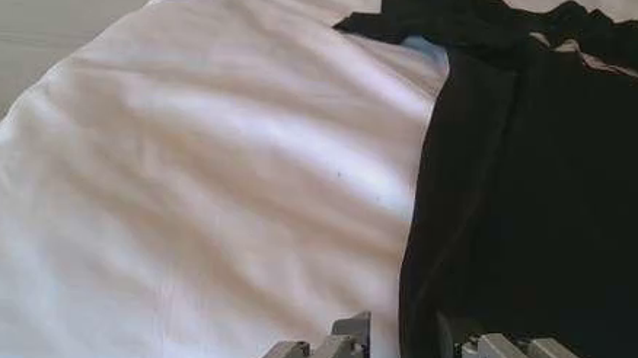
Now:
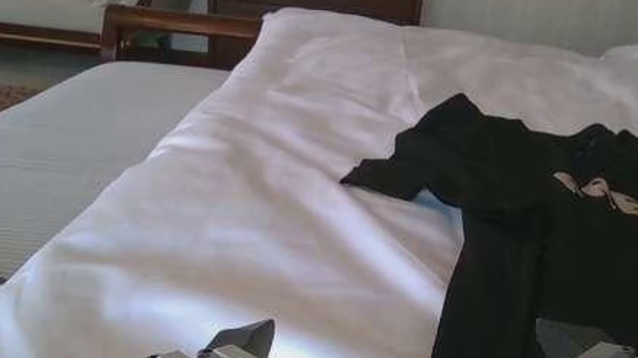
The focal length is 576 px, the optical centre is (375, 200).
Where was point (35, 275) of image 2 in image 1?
[58, 76]
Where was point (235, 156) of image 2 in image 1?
[230, 4]
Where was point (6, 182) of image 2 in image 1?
out of view
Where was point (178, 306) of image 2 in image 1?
[196, 101]
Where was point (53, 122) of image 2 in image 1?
[25, 2]
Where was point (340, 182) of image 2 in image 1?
[333, 28]
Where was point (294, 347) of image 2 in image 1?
[305, 132]
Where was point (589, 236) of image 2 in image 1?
[561, 75]
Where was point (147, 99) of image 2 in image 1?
out of view
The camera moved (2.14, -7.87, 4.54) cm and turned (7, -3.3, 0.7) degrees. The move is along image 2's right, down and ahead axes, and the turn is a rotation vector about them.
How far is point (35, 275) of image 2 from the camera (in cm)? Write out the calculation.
Match in image 1: (58, 76)
Lens distortion: small
With the camera's turn undone = (58, 76) rotated by (-7, 3.3, -0.7) degrees = (104, 154)
Shift in y = 154 - 275 = -121 px
Pixels from centre = 154 - 200 = -46 px
Depth = (focal length × move down - pixels from centre × move ahead) / shift = (576 × (-7.87) - (-46) × 4.54) / (-121) = (-4533.12 - (-208.84)) / (-121) = -4324.28 / (-121) = 35.7 cm
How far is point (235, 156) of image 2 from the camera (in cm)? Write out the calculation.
Match in image 1: (230, 4)
Lens distortion: small
With the camera's turn undone = (230, 4) rotated by (-7, 3.3, -0.7) degrees = (267, 83)
Shift in y = 83 - 156 = -73 px
Pixels from centre = 83 - 200 = -117 px
Depth = (focal length × move down - pixels from centre × move ahead) / shift = (576 × (-7.87) - (-117) × 4.54) / (-73) = (-4533.12 - (-531.18)) / (-73) = -4001.94 / (-73) = 54.8 cm
